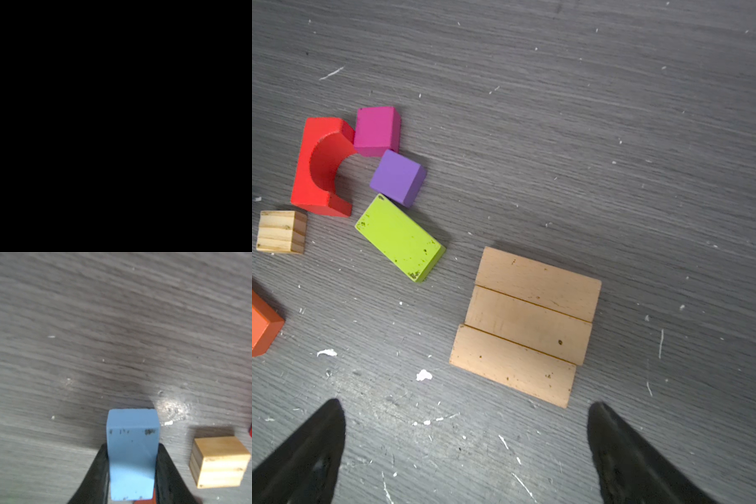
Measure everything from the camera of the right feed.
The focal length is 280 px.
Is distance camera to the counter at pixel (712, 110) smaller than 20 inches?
Yes.
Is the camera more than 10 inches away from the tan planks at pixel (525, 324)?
No.
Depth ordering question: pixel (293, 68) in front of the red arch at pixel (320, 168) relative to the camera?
No.
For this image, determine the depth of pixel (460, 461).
The camera is 7.1 inches from pixel (460, 461).
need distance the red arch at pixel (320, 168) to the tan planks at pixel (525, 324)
Around 7.0 inches, point to point.
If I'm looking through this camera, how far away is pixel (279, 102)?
Estimated at 8.7 inches.
